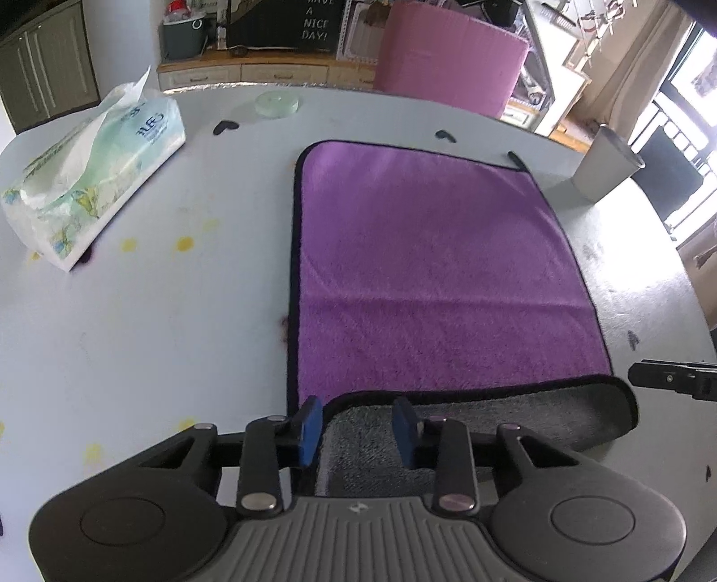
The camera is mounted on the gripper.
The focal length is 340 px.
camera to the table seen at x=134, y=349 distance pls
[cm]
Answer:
around 19 centimeters
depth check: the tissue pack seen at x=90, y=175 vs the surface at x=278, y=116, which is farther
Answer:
the surface at x=278, y=116
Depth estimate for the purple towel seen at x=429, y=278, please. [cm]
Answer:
around 25 centimeters
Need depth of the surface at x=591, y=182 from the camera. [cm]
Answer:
around 36 centimeters
